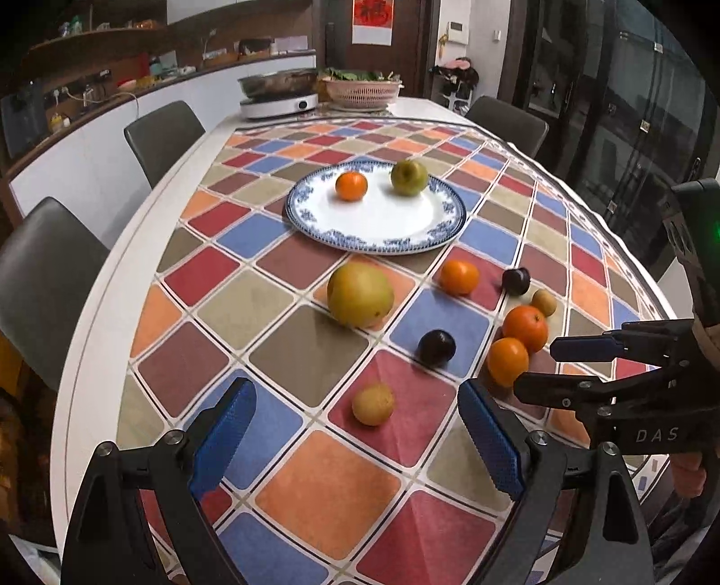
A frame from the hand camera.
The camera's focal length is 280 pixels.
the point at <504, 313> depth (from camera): 22.7 centimeters
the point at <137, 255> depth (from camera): 27.0 centimeters
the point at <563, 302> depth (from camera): 23.9 centimeters
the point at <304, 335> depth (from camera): 21.0 centimeters
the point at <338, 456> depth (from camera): 15.4 centimeters
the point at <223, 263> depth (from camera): 25.9 centimeters
